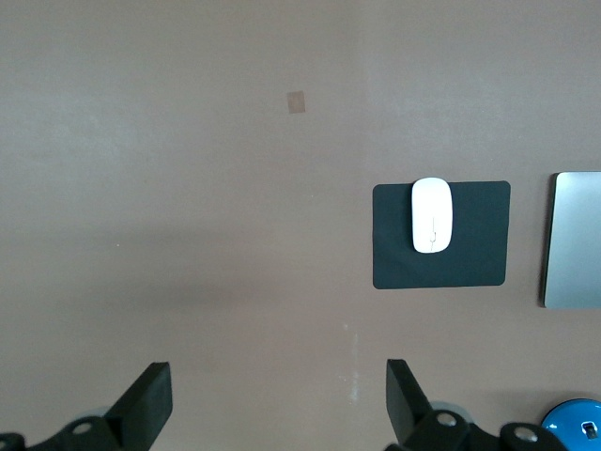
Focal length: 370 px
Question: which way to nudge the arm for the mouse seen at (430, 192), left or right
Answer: right

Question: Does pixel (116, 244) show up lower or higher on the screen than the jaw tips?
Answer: higher

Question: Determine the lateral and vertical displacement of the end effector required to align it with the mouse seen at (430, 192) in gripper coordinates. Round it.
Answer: 8 inches right / 3 inches up

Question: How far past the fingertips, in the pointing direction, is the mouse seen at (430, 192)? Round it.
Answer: 15 inches

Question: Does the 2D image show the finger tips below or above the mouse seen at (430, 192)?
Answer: below

